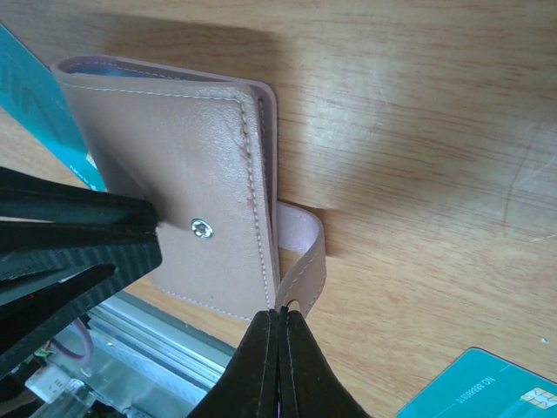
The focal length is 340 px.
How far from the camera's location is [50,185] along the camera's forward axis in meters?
0.11

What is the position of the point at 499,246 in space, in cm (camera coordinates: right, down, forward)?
(6.0, 1.1, 9.0)

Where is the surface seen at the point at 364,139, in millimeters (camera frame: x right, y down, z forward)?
(23, -18, 90)

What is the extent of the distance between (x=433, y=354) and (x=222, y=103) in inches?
4.74

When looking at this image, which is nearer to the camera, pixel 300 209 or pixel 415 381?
pixel 300 209

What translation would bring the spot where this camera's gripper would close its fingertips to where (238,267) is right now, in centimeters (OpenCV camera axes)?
(-1.4, -1.1, 3.0)

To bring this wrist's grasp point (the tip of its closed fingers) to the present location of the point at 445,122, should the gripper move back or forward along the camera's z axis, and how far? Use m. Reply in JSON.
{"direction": "back", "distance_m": 0.018}

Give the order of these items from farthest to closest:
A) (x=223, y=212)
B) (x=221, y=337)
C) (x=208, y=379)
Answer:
(x=208, y=379) → (x=221, y=337) → (x=223, y=212)

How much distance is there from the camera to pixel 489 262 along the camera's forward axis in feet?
0.31

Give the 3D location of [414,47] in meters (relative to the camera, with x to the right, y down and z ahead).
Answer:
(0.029, -0.033, 0.071)

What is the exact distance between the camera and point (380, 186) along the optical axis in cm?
9.6

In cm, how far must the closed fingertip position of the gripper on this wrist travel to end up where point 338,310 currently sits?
5.4

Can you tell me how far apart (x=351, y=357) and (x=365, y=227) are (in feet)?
0.27

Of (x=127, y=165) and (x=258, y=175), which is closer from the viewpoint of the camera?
(x=258, y=175)

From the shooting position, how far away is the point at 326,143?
0.10 metres

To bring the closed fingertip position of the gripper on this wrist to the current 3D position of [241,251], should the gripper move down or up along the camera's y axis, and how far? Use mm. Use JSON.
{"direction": "up", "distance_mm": 18}

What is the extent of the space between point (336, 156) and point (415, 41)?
0.04 m

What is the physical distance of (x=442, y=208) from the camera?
9.1 cm

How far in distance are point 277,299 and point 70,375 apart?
820 mm

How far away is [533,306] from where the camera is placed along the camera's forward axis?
97mm

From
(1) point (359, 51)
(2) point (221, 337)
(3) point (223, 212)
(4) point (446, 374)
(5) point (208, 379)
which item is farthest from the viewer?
(5) point (208, 379)

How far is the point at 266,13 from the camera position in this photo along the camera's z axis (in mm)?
82

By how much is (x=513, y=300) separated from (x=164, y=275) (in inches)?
5.23

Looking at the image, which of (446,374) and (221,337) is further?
(221,337)

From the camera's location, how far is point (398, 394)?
0.16 m

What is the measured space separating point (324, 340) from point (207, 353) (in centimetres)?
13.0

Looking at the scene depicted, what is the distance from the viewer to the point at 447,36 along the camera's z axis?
6.8 centimetres
